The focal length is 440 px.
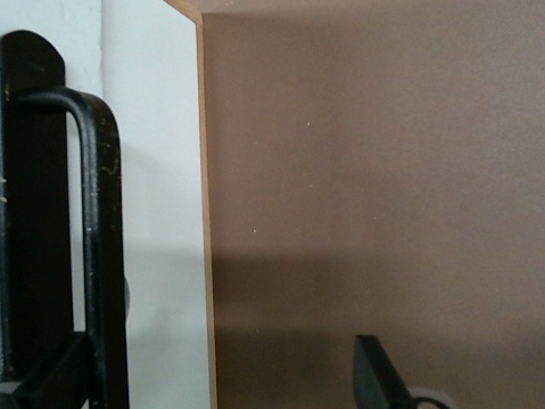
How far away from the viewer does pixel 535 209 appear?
23.8cm

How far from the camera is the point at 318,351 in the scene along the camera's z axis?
11.00 inches

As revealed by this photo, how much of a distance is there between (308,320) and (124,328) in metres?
0.157

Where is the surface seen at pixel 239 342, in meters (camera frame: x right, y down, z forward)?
(-0.022, 0.092, 0.297)

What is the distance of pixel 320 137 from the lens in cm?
27.4

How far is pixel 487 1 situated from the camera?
24.1 centimetres

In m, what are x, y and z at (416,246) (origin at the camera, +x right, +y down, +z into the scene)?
(0.083, 0.024, 0.258)

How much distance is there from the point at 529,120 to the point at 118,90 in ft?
0.698

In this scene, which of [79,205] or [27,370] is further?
[79,205]

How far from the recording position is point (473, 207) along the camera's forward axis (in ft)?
0.812

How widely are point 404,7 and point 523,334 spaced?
19.3 centimetres

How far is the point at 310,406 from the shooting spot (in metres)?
0.282

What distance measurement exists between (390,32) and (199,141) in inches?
5.31

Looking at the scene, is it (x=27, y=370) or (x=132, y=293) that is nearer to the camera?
(x=27, y=370)

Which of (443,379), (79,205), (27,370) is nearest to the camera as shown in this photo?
(27,370)

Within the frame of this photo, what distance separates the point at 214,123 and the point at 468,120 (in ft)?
0.512

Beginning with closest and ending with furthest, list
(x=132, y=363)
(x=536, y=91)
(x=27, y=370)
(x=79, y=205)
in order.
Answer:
1. (x=27, y=370)
2. (x=79, y=205)
3. (x=132, y=363)
4. (x=536, y=91)

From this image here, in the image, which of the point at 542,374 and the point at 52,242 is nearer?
the point at 52,242

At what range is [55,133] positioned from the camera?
160mm

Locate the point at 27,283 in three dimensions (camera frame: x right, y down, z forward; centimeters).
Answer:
(-8.3, 2.7, 14.6)

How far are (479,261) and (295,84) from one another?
149 mm

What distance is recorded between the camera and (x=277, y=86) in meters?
0.282

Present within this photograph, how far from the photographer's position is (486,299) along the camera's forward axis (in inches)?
9.74
